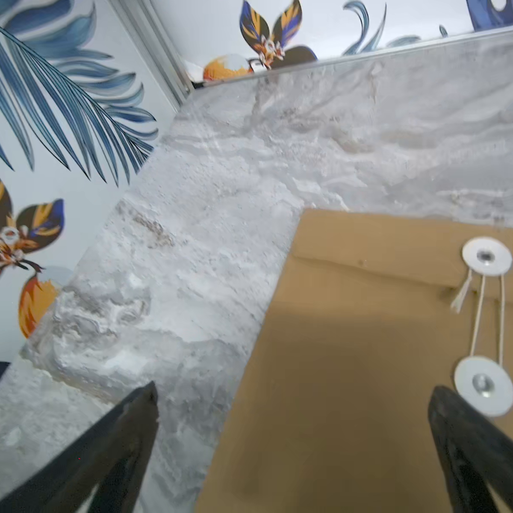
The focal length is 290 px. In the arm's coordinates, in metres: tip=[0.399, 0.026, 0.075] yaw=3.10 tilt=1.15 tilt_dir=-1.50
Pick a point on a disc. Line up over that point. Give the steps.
Disc: at (483, 381)
Where the gripper would land: (323, 432)
Offset right in the image ≈ 0.079 m
Offset up in the image ≈ 0.016 m
Image right, in the arm's axes = (cos(yaw), sin(yaw)) = (cos(3.10), sin(3.10)) = (-0.999, 0.042)
Image up, in the arm's axes = (-sin(yaw), cos(yaw)) = (-0.042, -0.999)
Move = offset right × image right + offset up × image up = 0.079 × (-0.999, 0.042) + 0.016 × (-0.042, -0.999) = (-0.080, -0.013) m
Goal = tip + move = (0.399, 0.026) + (-0.080, -0.013) = (0.319, 0.013) m
Length of the move = √((-0.080)² + (-0.013)²) = 0.081 m
Lined up before moving (within 0.02 m)? 0.081 ≥ 0.02, so no
